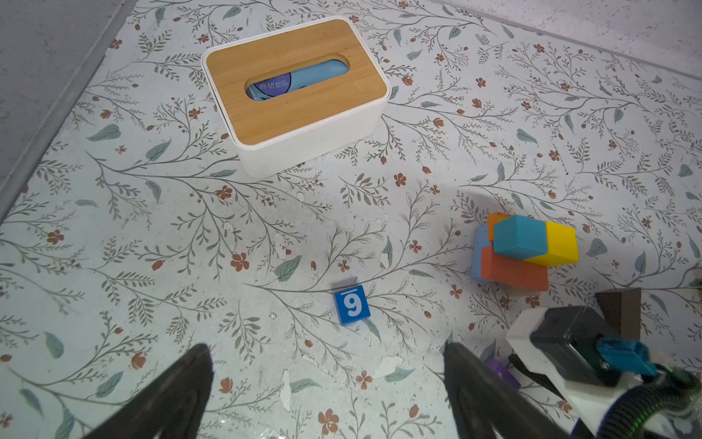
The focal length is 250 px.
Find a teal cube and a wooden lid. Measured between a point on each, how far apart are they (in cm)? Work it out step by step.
Teal cube: pixel (520, 241), depth ≈ 21.6 cm
Wooden lid: pixel (247, 63), depth ≈ 25.8 cm
Difference across the image ≈ 30.7 cm
Depth difference = 25.8 - 21.6 = 4.2 cm
Total distance = sqrt(difference across the image^2 + depth difference^2) = sqrt(30.7^2 + 4.2^2) = 31.0 cm
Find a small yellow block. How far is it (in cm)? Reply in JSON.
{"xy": [561, 255], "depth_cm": 21.7}
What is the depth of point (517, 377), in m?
0.255
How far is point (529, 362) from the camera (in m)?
0.162
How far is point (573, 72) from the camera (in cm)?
40.1
